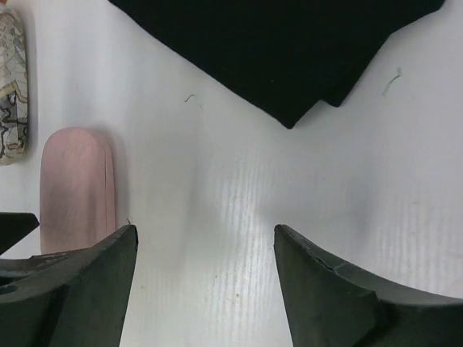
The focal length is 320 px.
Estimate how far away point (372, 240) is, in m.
0.189
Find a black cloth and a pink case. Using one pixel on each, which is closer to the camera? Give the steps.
Black cloth: at (285, 54), depth ≈ 19.0 cm
Pink case: at (77, 170), depth ≈ 25.2 cm
Depths: 19.0 < 25.2
Answer: black cloth
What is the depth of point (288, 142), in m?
0.209
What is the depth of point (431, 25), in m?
0.173
